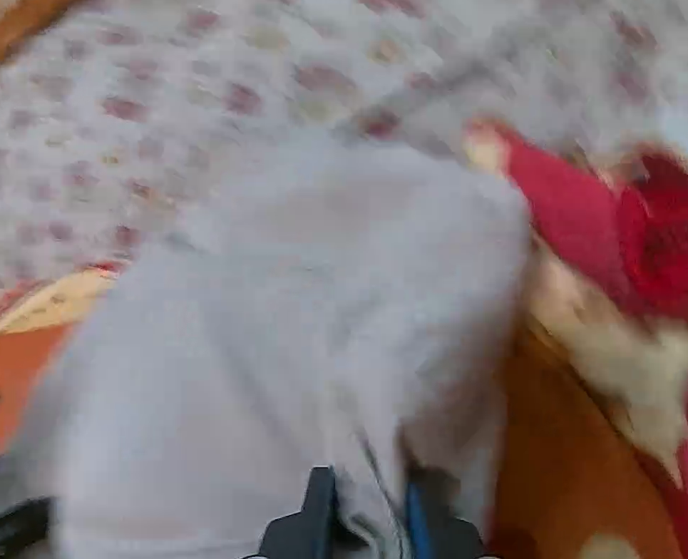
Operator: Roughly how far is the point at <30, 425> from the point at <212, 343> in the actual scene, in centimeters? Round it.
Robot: 12 centimetres
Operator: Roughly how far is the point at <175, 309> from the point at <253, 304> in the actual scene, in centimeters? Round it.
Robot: 4 centimetres
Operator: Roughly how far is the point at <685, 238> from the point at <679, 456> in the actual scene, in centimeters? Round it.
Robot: 11 centimetres
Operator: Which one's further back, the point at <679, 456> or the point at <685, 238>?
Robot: the point at <685, 238>
